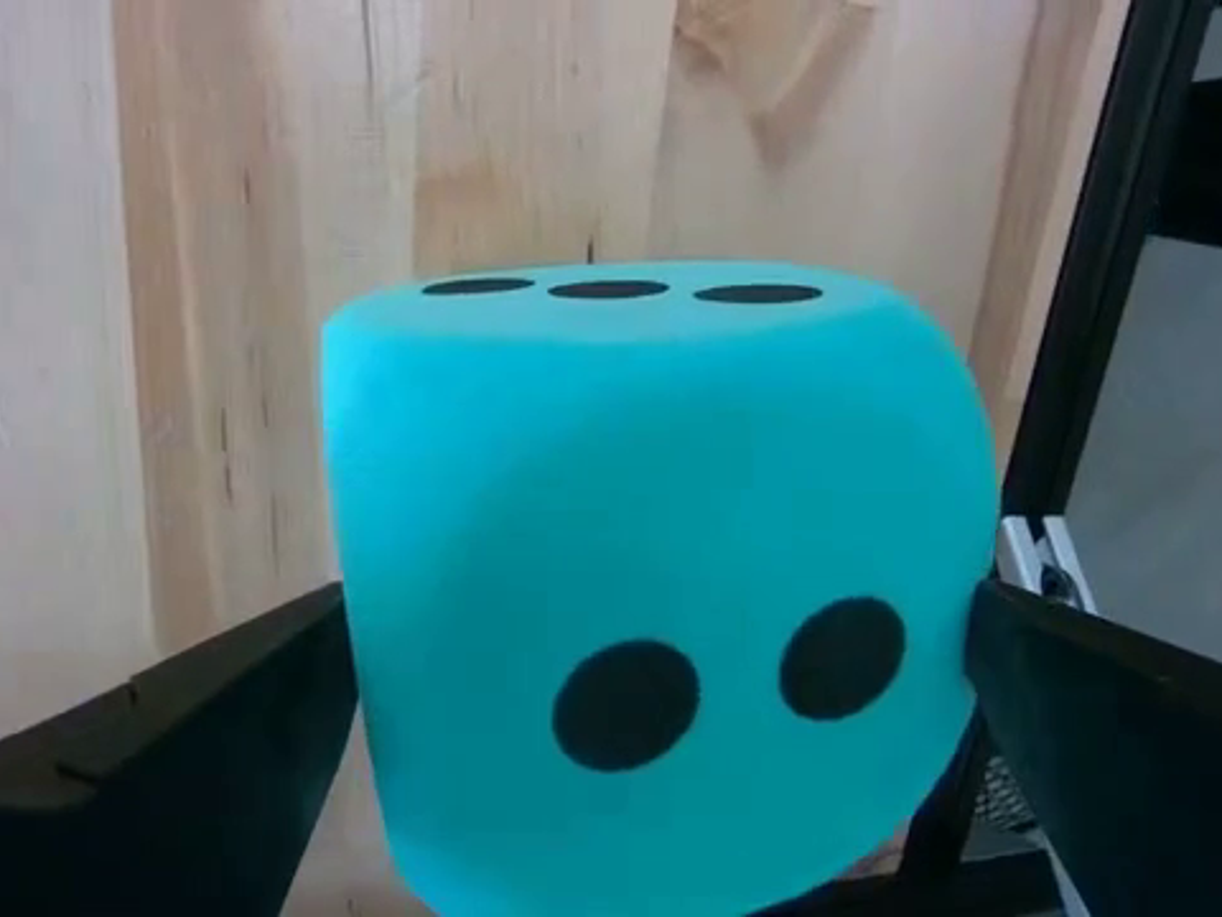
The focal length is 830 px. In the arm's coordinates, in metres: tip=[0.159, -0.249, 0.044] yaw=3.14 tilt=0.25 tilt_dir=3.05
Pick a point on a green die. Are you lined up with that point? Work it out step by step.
Green die: at (640, 510)
Going straight down, the gripper lands at: (671, 609)
Offset right in the picture ≈ -0.009 m
Offset up in the picture ≈ 0.023 m
Picture right, in the arm's axes = (cos(yaw), sin(yaw)) = (cos(3.14), sin(3.14)) = (-1.000, 0.002)
Picture up, in the arm's axes = (-sin(yaw), cos(yaw)) = (-0.002, -1.000)
Move = offset right × picture right + offset up × picture up = -0.009 × (-1.000, 0.002) + 0.023 × (-0.002, -1.000) = (0.009, -0.023) m
New position = tip + move = (0.159, -0.249) + (0.009, -0.023) = (0.168, -0.272) m
Length of the move = √(0.009² + (-0.023)²) = 0.025 m
Lined up (within 0.02 m)? 0.025 ≥ 0.02, so no
